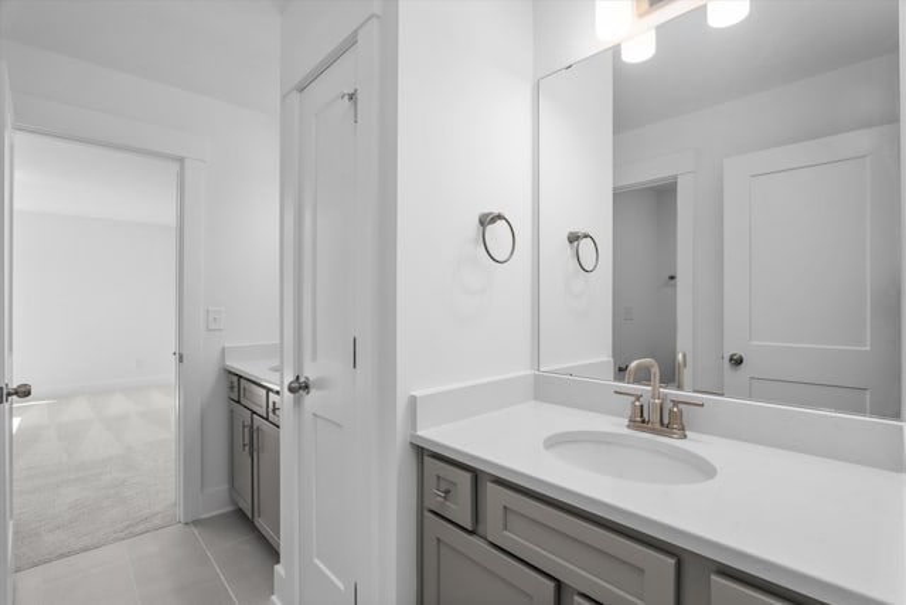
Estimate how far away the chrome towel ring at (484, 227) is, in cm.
141.1
